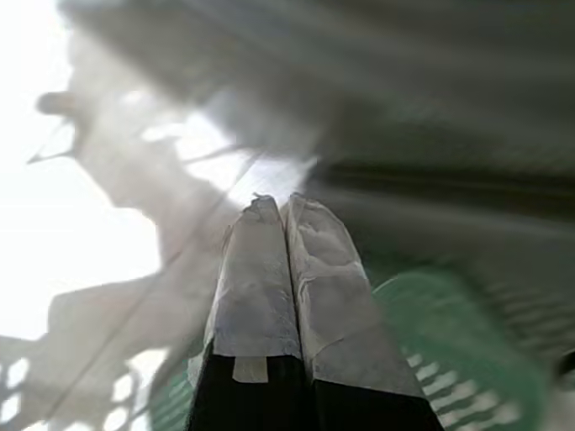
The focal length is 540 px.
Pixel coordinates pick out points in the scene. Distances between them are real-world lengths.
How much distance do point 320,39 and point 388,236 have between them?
0.845ft

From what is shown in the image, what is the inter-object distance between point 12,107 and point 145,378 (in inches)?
14.93

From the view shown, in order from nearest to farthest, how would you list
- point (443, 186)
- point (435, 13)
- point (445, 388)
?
point (435, 13) → point (443, 186) → point (445, 388)

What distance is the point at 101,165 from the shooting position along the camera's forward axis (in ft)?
2.159

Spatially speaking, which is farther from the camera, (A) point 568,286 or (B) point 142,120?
(B) point 142,120

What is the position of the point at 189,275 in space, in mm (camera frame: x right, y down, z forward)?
(-131, 80, 718)

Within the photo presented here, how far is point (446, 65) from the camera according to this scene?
33.4cm

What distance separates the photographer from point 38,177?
0.629 metres

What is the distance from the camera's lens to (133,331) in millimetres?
693

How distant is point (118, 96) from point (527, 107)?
0.488 meters

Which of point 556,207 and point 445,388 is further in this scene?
point 445,388

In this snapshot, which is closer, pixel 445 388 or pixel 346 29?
pixel 346 29

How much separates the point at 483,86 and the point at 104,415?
60.5 centimetres

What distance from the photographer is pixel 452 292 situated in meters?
0.550

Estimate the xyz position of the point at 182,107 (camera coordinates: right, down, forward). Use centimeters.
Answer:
(-13.2, -13.6, 68.2)

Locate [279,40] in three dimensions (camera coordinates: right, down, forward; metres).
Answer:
(-0.006, -0.122, 0.384)

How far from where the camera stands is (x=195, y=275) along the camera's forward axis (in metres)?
0.721

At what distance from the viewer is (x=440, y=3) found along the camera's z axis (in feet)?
1.005

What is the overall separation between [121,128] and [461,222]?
41.7cm

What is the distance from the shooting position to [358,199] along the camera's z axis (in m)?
0.589

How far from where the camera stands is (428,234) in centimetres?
51.5

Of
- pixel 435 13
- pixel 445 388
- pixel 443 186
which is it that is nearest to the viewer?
pixel 435 13

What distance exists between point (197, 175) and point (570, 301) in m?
0.451
